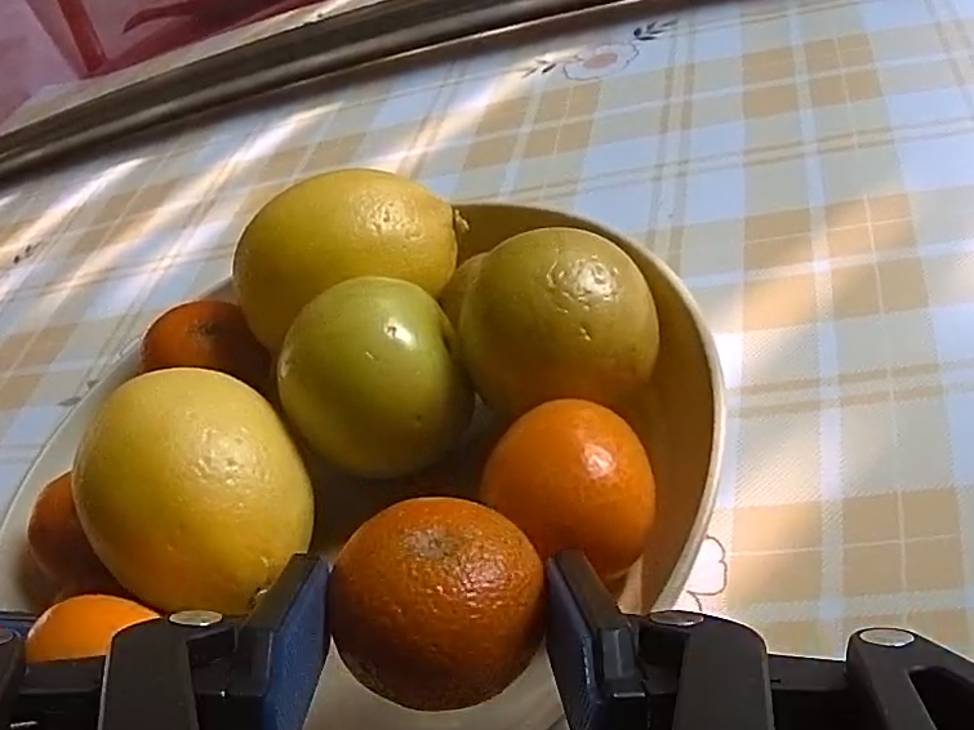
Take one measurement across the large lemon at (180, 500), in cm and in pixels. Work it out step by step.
Physical span ~ 5.2 cm
Edges: (108, 571), (273, 410)
Apparent span = sqrt((273 - 108)**2 + (571 - 410)**2) = 231 px
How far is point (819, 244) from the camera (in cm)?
24.9
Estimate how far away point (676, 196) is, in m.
0.290
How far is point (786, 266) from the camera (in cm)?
24.8
